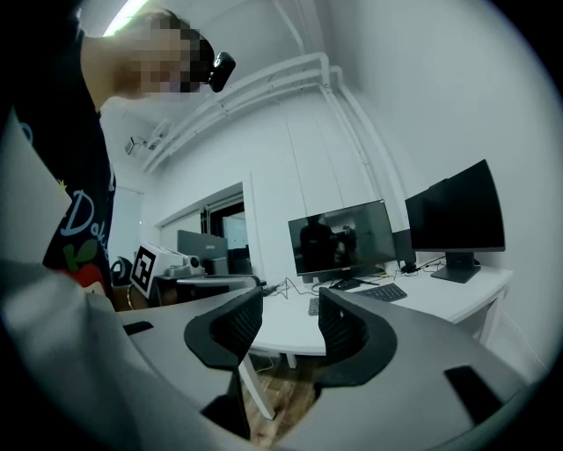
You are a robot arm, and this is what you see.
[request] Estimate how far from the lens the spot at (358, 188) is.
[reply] The depth is 0.968 m.
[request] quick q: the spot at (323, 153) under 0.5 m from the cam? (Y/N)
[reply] N.
